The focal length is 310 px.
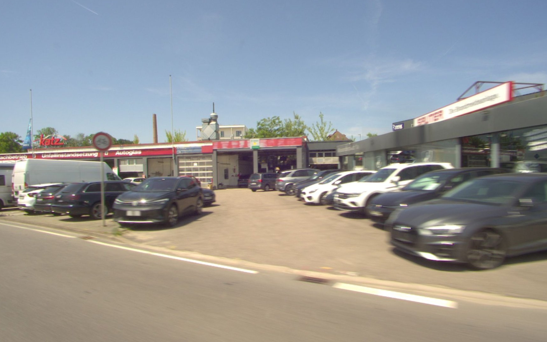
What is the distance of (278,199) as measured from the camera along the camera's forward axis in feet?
63.5

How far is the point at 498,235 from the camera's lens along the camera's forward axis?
5.12 metres

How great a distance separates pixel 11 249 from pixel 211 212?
7700 mm

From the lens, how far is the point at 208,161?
33956mm

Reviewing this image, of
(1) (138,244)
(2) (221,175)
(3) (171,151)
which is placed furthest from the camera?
(2) (221,175)

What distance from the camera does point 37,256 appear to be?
21.3ft

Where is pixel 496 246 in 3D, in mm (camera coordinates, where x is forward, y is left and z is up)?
(4978, -3562, -1165)

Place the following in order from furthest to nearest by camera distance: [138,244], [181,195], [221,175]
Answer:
[221,175]
[181,195]
[138,244]

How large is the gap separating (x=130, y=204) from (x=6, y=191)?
13164 millimetres

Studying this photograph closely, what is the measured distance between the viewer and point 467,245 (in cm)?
480

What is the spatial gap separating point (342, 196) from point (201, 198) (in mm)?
6147

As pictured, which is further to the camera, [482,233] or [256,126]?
[256,126]

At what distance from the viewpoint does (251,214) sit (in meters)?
12.5

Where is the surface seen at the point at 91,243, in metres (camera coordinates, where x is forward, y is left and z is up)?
(7.91, 4.72, -1.79)

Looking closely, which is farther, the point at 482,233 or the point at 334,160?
the point at 334,160

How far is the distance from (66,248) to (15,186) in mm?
13709

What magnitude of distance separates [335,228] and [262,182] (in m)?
19.7

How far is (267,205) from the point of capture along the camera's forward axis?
15.9m

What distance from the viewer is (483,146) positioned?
75.8ft

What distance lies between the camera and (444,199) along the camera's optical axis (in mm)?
6313

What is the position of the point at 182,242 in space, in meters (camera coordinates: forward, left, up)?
(7.75, 2.30, -1.72)

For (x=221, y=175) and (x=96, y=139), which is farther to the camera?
(x=221, y=175)

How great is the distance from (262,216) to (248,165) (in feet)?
105
